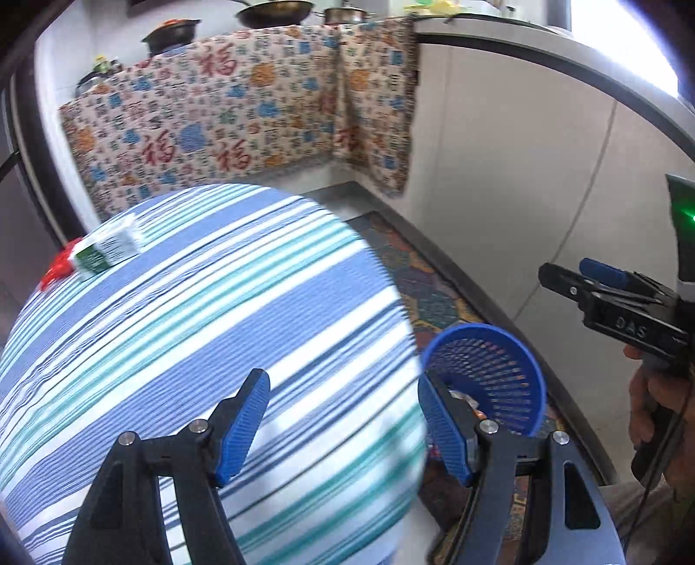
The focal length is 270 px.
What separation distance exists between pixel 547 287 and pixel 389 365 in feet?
0.44

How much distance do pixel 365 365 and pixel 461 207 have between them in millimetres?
633

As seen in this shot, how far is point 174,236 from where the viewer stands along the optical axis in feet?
0.97

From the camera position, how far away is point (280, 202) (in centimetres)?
33.6

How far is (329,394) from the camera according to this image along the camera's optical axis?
6.68 inches

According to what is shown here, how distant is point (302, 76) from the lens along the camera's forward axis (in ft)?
2.13

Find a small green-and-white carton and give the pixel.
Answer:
(106, 252)

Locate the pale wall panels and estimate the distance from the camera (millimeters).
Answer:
[513,183], 462 millimeters

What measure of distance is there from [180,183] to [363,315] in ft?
2.88

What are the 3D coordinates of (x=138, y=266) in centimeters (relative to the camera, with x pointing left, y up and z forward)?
(25.8, 4.3, 26.2)

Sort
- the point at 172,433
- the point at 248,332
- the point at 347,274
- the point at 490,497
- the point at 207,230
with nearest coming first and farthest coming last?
the point at 490,497 → the point at 172,433 → the point at 248,332 → the point at 347,274 → the point at 207,230

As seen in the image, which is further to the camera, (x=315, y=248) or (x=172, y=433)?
(x=315, y=248)

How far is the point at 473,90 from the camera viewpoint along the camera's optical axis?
1.361ft

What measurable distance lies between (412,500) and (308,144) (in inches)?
41.04

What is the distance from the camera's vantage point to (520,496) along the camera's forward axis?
41.0 cm

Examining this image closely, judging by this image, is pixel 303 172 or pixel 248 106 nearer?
pixel 248 106

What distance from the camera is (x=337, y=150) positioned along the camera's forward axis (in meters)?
0.87

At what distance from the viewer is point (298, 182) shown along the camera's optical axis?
3.274ft

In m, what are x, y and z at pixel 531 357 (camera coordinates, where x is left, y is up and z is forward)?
(-0.351, -0.106, 0.393)
